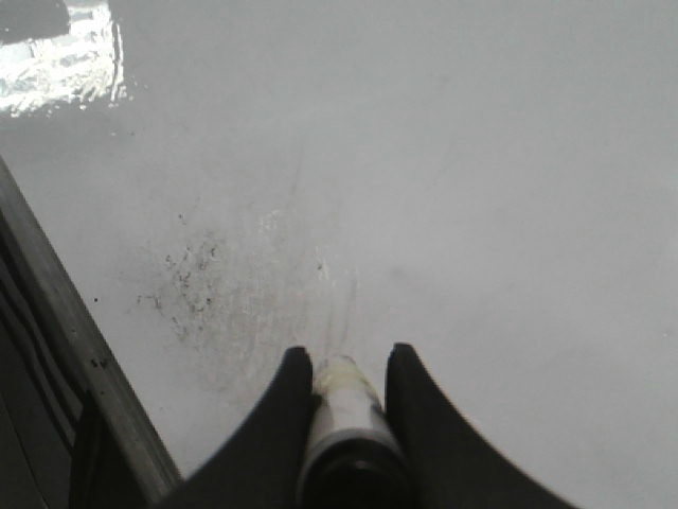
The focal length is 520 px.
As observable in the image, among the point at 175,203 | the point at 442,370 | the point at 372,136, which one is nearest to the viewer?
the point at 442,370

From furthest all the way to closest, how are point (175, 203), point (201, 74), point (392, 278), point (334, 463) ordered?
point (201, 74) → point (175, 203) → point (392, 278) → point (334, 463)

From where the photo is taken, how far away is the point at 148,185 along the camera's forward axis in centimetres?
34.9

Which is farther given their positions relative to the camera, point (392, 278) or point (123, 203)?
point (123, 203)

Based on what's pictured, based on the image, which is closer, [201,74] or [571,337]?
[571,337]

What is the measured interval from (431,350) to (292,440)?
17.3cm

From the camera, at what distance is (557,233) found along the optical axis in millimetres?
238

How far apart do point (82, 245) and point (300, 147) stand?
164 millimetres

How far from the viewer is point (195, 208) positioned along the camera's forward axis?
0.33 m

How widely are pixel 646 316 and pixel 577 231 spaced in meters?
0.04

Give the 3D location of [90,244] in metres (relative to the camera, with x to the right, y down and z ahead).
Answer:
(-0.168, 0.001, 0.347)

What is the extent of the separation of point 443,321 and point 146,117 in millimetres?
261

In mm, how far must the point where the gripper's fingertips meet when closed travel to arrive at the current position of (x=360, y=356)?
138

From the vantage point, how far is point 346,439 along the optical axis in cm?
8.1

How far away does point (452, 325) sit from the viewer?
0.24m

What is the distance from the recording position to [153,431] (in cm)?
27.8

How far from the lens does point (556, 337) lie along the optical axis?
0.731ft

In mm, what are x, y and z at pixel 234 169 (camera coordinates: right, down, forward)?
(-68, -47, 326)

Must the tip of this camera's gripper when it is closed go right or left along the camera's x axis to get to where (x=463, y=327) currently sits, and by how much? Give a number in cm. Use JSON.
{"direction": "right", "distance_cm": 5.5}

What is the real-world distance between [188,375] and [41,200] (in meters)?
0.20

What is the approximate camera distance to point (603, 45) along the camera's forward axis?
0.26 meters

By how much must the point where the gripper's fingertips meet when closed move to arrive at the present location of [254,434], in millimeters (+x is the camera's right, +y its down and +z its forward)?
(-14, -3, -39)

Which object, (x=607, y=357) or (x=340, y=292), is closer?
(x=607, y=357)

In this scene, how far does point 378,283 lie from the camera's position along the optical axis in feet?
0.86

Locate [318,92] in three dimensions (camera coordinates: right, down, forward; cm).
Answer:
(-1.5, -9.3, 32.1)

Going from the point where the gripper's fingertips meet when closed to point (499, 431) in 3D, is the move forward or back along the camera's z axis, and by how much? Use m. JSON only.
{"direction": "forward", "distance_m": 0.101}

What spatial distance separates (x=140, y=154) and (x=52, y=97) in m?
0.13
